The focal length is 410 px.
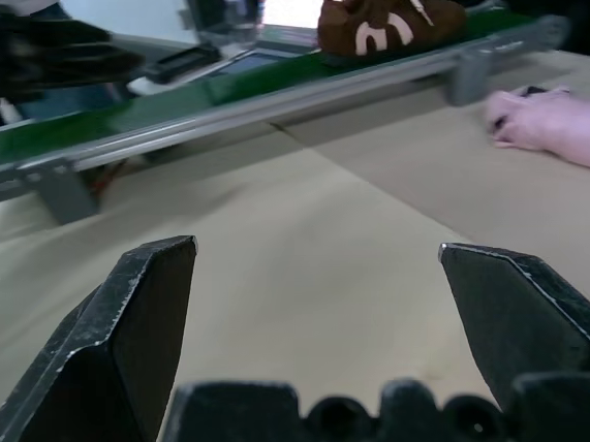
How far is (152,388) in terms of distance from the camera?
69 mm

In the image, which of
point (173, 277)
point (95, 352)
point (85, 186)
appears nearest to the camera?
point (95, 352)

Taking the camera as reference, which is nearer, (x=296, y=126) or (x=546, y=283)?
(x=546, y=283)

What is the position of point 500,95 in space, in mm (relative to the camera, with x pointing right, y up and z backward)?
(203, 124, -405)

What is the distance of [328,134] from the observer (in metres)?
0.489

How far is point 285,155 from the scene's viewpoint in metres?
0.465

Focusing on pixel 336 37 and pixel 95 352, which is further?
pixel 336 37

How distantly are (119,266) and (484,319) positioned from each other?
7.4 centimetres

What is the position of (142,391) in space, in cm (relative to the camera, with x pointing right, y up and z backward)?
(-2.5, -2.8, -6.5)

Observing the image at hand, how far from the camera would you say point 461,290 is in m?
0.096

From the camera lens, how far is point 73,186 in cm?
40.3

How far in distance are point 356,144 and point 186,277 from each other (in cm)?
38.9

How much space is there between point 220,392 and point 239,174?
40.5cm

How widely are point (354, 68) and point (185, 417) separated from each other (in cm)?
45.1

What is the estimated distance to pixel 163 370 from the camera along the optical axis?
7.4 cm

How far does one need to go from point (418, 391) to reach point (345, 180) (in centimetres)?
36.2

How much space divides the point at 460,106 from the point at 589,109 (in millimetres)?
150

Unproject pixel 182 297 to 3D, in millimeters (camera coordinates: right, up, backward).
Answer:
(-25, -17, -91)

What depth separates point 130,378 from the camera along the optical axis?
0.204 ft

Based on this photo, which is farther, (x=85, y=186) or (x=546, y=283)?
(x=85, y=186)

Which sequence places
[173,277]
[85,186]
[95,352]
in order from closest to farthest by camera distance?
[95,352]
[173,277]
[85,186]

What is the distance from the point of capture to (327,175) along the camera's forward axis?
421 mm

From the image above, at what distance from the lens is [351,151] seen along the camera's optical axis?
0.450 metres
